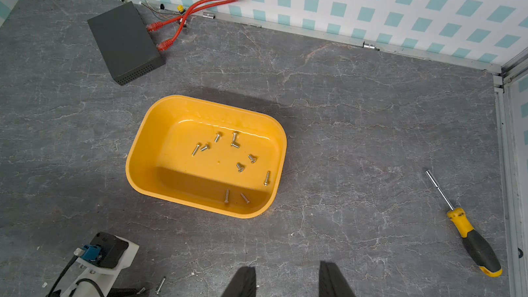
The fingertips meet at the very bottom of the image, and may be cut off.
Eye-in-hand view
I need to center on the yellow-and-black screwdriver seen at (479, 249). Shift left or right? right
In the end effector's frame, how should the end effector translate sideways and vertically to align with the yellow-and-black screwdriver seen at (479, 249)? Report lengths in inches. right: 12.3 inches, down: 7.9 inches
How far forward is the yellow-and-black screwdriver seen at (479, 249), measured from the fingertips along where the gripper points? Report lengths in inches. approximately 7.9 inches
